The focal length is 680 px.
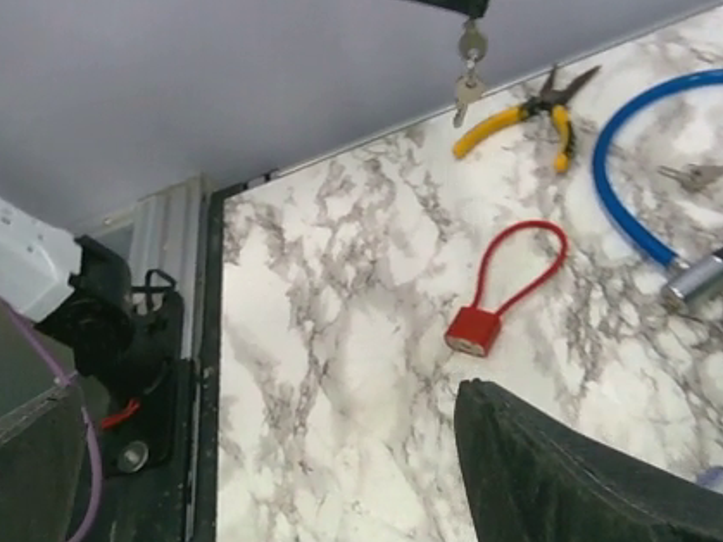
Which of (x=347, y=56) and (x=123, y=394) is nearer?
(x=123, y=394)

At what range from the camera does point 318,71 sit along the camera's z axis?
29.62 inches

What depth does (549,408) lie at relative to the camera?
47.7cm

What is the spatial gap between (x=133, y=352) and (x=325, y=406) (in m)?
0.18

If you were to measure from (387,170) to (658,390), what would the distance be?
0.35m

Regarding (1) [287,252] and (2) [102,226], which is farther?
(2) [102,226]

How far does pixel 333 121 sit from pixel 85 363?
0.41 metres

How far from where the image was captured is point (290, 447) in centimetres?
52.7

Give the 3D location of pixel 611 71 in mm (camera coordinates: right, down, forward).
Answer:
(240, -192, 685)

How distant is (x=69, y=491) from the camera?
0.428 feet

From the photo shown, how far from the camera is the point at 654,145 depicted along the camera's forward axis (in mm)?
603

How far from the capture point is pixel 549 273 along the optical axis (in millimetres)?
549

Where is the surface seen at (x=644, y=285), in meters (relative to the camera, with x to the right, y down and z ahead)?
(0.207, 0.012, 0.516)

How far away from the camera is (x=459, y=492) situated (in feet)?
1.50

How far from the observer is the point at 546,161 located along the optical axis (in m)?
0.64

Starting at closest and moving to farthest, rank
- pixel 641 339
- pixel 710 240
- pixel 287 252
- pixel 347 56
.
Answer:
pixel 641 339 < pixel 710 240 < pixel 287 252 < pixel 347 56

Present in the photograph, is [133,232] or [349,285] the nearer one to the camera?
[349,285]

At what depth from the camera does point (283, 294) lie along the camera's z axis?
64.5 cm

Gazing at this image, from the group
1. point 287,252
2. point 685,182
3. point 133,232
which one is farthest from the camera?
point 133,232

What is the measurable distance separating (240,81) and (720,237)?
1.615ft

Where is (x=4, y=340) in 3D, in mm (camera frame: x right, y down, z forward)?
(-417, 81, 750)

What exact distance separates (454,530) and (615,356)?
0.545ft

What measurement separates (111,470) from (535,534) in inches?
21.22
